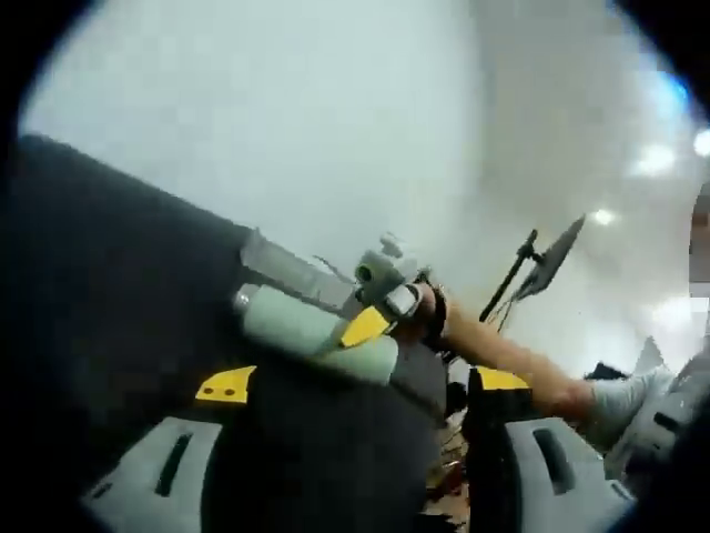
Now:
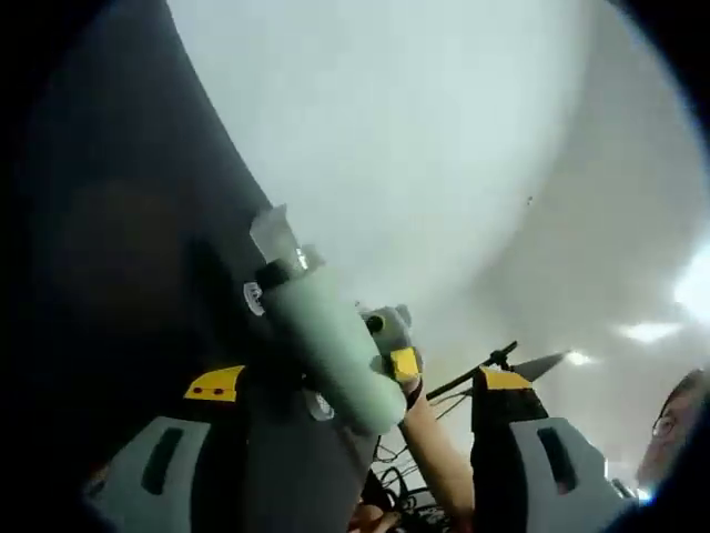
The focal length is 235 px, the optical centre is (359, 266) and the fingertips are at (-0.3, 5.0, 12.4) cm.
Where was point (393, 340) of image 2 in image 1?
[384, 283]
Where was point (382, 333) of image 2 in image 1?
[373, 281]
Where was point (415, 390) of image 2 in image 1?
[436, 310]
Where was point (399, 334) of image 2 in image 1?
[389, 275]
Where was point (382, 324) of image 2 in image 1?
[370, 273]
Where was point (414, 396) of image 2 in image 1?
[441, 315]
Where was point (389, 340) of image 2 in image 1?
[381, 284]
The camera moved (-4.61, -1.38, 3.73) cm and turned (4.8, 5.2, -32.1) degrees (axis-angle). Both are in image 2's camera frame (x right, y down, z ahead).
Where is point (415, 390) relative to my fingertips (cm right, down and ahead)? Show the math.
In image 1: (436, 310)
Lens distortion: too large to triangulate
Depth ~ 27.8 cm
Right of the camera ~ 7.5 cm
Down from the camera ~ 16.6 cm
From the fingertips = (right, down, depth) - fingertips = (7.5, 16.6, 27.8) - (-0.3, 5.0, 12.4) = (7.8, 11.6, 15.4) cm
Between the fingers? no
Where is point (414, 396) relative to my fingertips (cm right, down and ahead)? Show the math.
In image 1: (441, 315)
Lens distortion: too large to triangulate
Depth ~ 27.7 cm
Right of the camera ~ 7.5 cm
Down from the camera ~ 17.6 cm
From the fingertips = (right, down, depth) - fingertips = (7.5, 17.6, 27.7) - (-0.3, 5.0, 12.4) = (7.8, 12.6, 15.3) cm
Between the fingers? no
